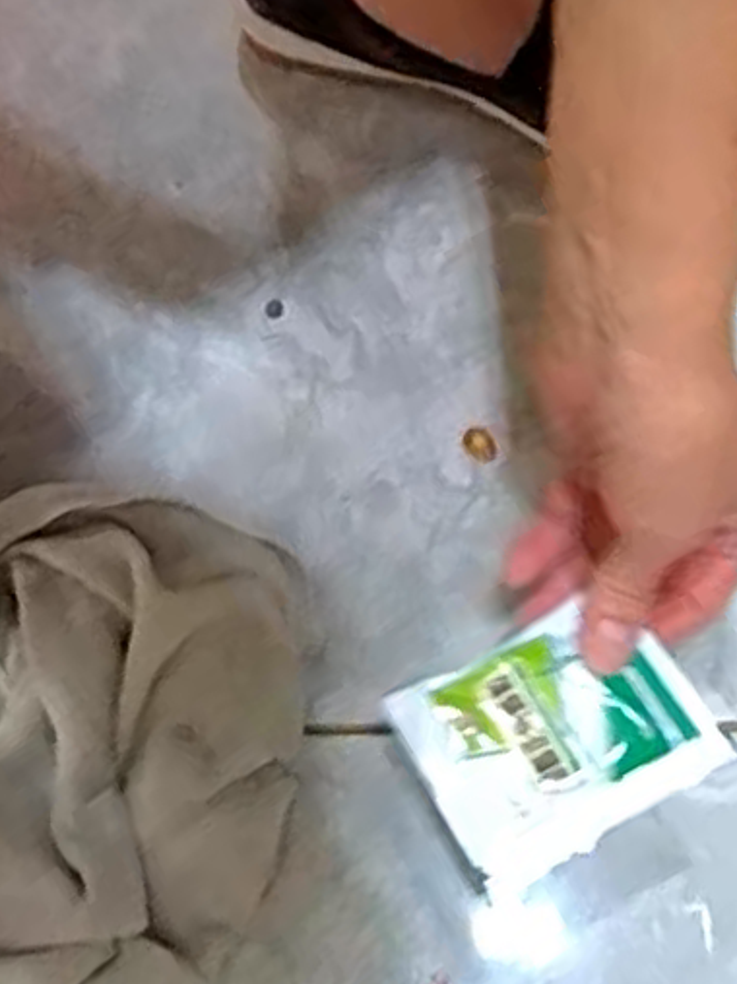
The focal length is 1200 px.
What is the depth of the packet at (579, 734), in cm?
38.1
